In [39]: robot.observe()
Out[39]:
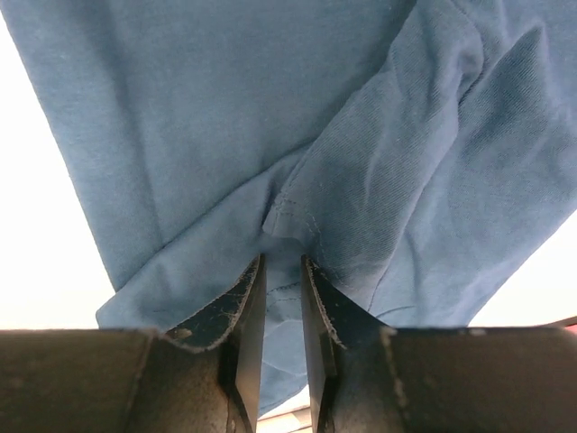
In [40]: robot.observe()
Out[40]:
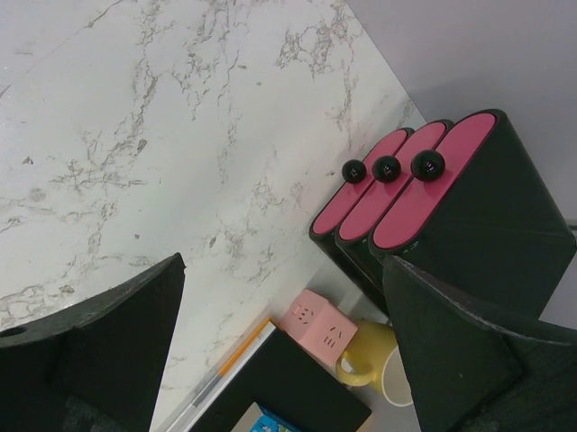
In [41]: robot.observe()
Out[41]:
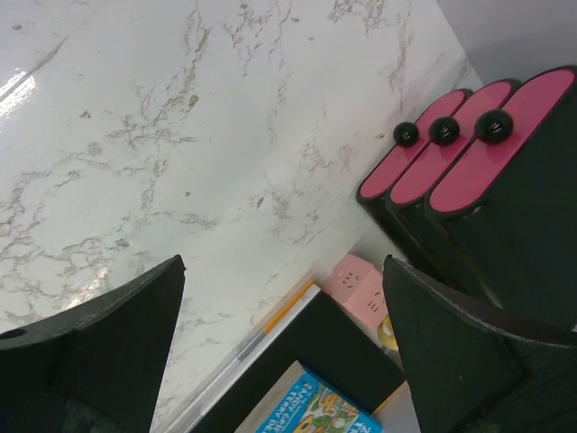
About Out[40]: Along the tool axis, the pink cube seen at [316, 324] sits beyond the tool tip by 3 inches.
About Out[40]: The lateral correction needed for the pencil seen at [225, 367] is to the left.
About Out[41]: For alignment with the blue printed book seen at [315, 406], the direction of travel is right.
